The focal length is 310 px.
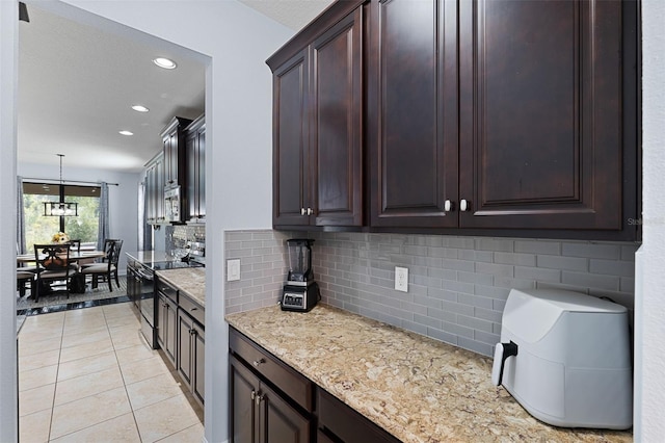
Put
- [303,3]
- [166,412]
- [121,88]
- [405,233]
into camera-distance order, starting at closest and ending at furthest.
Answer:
[405,233], [303,3], [166,412], [121,88]

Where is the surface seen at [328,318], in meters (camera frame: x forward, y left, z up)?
(1.74, 0.02, -0.55)

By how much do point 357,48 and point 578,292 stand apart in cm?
128

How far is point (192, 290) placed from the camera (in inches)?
90.4

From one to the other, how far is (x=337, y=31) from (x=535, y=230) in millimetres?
1246

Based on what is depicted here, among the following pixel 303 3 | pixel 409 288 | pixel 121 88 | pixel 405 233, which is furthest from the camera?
pixel 121 88

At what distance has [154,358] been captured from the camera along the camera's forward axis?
326cm

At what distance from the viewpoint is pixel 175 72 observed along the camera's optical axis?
263 centimetres

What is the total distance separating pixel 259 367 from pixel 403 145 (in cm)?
122

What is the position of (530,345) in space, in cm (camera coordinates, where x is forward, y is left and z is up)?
(87, -56, -35)

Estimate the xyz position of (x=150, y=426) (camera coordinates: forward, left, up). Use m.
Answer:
(2.20, 1.30, -1.47)

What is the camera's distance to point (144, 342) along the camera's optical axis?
362 cm

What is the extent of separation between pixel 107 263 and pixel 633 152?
27.0ft

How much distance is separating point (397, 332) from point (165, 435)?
71.9 inches

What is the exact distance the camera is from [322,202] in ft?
5.17

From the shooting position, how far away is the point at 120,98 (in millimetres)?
3201

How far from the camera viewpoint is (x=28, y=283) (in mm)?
6340

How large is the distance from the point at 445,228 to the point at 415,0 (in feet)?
2.80

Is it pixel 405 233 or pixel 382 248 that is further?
pixel 382 248

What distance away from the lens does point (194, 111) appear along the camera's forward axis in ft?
12.0

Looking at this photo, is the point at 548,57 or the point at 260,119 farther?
the point at 260,119

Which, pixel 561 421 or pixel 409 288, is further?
pixel 409 288

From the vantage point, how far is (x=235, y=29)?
1846 mm
